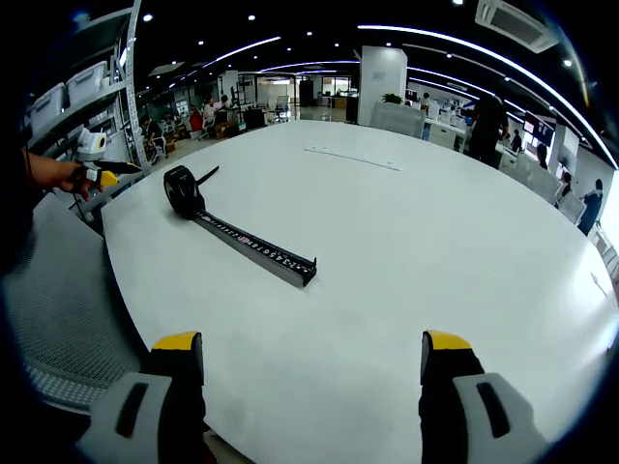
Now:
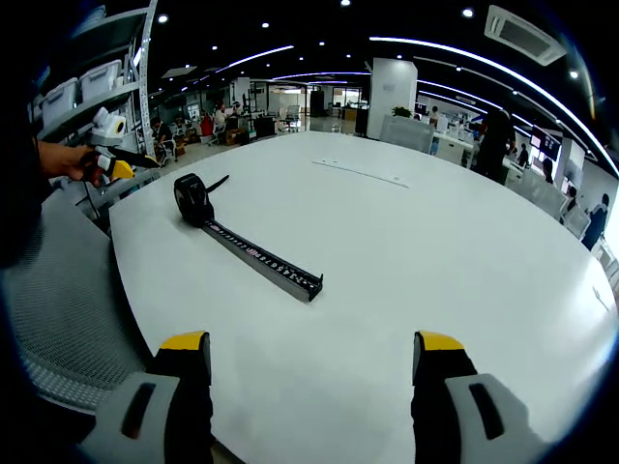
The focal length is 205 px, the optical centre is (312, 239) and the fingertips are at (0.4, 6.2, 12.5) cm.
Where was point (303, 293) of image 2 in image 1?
[297, 278]
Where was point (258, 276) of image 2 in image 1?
[251, 265]
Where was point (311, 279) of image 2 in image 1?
[304, 263]
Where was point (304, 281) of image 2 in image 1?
[297, 266]
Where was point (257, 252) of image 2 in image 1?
[249, 240]
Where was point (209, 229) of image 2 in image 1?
[200, 220]
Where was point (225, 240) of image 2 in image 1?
[217, 229]
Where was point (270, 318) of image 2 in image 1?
[264, 307]
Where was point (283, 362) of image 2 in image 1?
[280, 353]
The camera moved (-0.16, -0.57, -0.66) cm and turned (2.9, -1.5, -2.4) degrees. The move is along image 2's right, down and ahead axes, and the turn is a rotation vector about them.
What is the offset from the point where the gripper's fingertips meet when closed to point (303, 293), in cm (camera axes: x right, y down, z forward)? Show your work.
In image 1: (297, 278)
Lens distortion: small
With the camera's turn undone = (297, 278) rotated by (-2.9, 1.5, 2.4) degrees = (300, 288)
Disparity in y = 288 - 293 = -5 px, too small to triangulate
Depth by eye ≈ 21.4 cm
Right of the camera ≈ -1.0 cm
Down from the camera ≈ 5.8 cm
From the fingertips = (right, down, depth) - fingertips = (-1.0, 5.8, 21.4) - (0.4, 6.2, 12.5) = (-1.4, -0.4, 8.9) cm
If I closed now, would that point be between the fingertips? no
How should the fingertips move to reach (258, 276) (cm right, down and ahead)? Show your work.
In image 1: (251, 265)
Lens distortion: small
With the camera's turn undone = (251, 265) rotated by (-2.9, 1.5, 2.4) degrees = (255, 273)
Disparity in x = 255 - 258 = -3 px, too small to triangulate
Depth by eye ≈ 24.0 cm
Right of the camera ≈ -6.6 cm
Down from the camera ≈ 4.6 cm
From the fingertips = (right, down, depth) - fingertips = (-6.6, 4.6, 24.0) - (0.4, 6.2, 12.5) = (-7.0, -1.6, 11.5) cm
If I closed now, would that point be between the fingertips? no
